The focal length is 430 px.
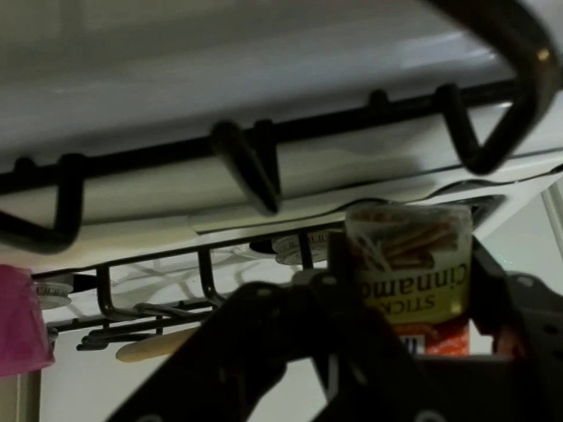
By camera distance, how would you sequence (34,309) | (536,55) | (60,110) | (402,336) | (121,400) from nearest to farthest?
(536,55)
(60,110)
(402,336)
(34,309)
(121,400)

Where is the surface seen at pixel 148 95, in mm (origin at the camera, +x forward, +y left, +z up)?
(121, 36, 31)

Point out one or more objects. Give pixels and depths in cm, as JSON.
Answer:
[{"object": "bottle", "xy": [410, 275], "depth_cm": 14.3}]

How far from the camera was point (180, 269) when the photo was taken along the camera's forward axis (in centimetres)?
39.4

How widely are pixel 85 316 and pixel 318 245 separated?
1.080 feet

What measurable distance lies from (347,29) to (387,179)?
7.4 cm

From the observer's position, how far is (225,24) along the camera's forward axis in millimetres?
102

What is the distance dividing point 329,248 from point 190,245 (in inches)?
4.07

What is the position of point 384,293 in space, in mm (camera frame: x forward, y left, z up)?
(146, -36, -28)

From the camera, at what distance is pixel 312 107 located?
13.1 cm

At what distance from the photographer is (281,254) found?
0.33 m

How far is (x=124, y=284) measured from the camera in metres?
0.41

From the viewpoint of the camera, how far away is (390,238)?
0.14 m

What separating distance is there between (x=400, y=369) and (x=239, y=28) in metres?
0.08

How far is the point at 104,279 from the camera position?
24.9 centimetres

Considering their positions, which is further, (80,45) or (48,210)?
(48,210)

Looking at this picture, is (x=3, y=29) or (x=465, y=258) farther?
(x=465, y=258)

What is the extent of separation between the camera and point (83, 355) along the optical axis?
597 mm
